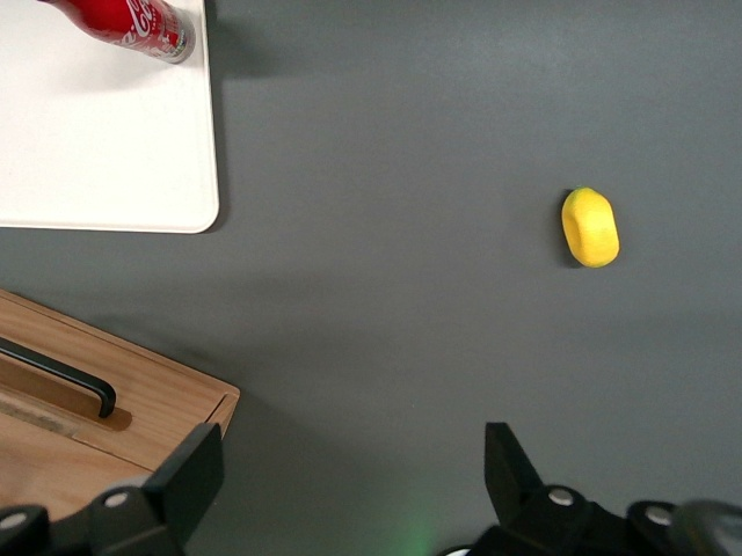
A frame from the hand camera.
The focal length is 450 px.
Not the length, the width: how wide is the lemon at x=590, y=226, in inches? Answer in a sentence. A grasp on the lemon at x=590, y=226 requires a jaw opening of about 2 inches.
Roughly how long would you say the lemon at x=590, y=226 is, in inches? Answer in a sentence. A ruler laid along the lemon at x=590, y=226 would read about 3 inches.
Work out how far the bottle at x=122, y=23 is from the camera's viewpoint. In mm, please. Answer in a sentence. From the viewpoint of this photo, the bottle at x=122, y=23 is 346 millimetres away.
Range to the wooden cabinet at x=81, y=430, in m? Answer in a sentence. Looking through the camera, the wooden cabinet at x=81, y=430 is about 0.41 metres away.
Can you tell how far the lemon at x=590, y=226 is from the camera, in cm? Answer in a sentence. Measured from the camera, the lemon at x=590, y=226 is 44 centimetres away.
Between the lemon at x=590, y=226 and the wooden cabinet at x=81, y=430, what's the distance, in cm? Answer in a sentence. The direct distance between the lemon at x=590, y=226 and the wooden cabinet at x=81, y=430 works out to 52 centimetres.
